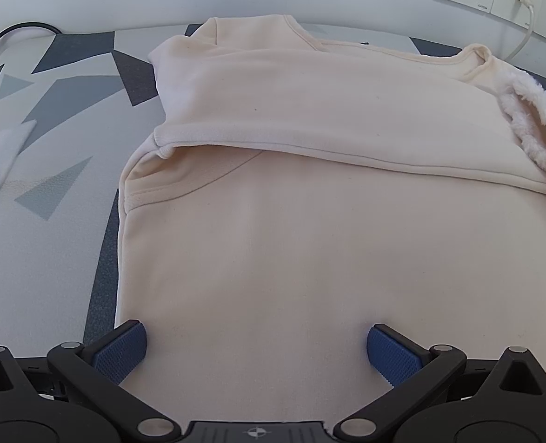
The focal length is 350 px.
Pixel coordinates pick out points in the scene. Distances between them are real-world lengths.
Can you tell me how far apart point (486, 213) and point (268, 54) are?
18.8 cm

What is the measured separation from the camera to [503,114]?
0.255m

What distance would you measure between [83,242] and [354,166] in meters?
0.167

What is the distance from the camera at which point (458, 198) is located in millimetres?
203

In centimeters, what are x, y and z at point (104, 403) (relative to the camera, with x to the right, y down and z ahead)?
(-3.7, 4.0, 6.2)

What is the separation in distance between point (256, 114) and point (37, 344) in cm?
17.6

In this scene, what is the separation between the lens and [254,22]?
0.970 feet

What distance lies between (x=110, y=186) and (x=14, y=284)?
0.279ft

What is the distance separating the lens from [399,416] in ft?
0.203

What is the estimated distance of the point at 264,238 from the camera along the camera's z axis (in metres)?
0.177

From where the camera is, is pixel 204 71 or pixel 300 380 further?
pixel 204 71

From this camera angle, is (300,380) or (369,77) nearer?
(300,380)

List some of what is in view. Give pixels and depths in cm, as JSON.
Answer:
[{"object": "cream sweater", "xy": [301, 225], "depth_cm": 18.3}]

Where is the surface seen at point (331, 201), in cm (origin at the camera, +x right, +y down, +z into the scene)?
(3.3, -1.1, 19.4)

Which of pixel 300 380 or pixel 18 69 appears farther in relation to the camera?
pixel 18 69

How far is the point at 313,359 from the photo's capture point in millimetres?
141

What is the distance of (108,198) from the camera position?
0.192 meters

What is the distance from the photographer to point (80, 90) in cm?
26.8
